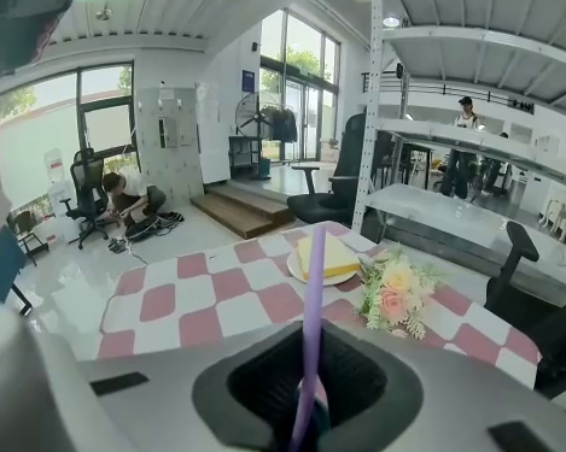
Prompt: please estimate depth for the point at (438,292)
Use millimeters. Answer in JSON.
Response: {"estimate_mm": 260}

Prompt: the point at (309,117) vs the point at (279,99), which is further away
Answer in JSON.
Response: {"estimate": "point at (309,117)"}

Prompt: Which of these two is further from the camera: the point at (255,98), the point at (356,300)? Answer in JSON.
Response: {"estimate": "point at (255,98)"}

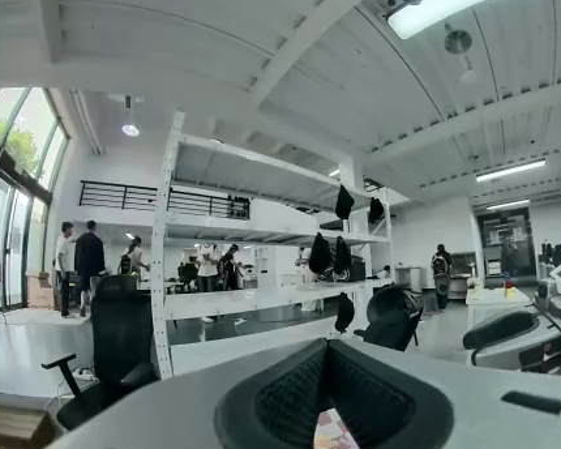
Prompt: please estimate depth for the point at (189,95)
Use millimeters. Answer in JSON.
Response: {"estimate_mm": 1528}

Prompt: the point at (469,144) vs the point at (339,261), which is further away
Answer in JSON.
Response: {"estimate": "point at (469,144)"}

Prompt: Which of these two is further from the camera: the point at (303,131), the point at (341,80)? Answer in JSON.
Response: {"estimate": "point at (303,131)"}

